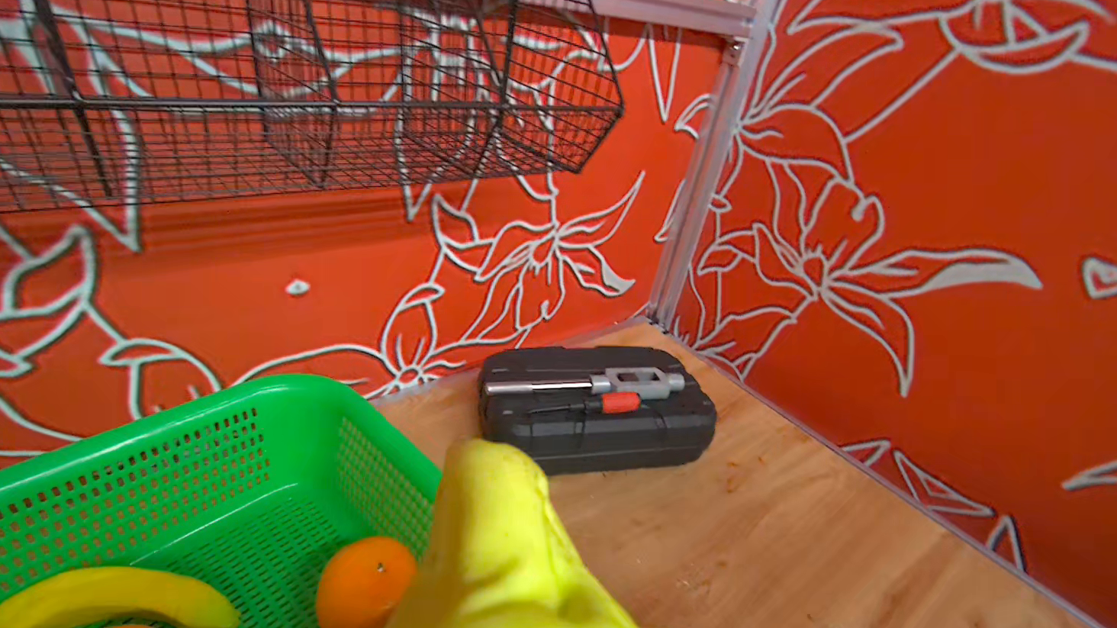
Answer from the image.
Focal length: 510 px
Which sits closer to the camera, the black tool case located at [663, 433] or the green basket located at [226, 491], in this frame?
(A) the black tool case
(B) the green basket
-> (B) the green basket
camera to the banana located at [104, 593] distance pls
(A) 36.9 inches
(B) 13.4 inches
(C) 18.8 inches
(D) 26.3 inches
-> (B) 13.4 inches
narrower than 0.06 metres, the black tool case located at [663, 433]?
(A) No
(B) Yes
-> (A) No
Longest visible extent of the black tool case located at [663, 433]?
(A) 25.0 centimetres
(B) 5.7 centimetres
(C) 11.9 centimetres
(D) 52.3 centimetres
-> (A) 25.0 centimetres
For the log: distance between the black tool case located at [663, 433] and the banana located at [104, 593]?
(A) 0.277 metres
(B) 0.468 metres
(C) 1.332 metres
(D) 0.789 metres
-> (B) 0.468 metres
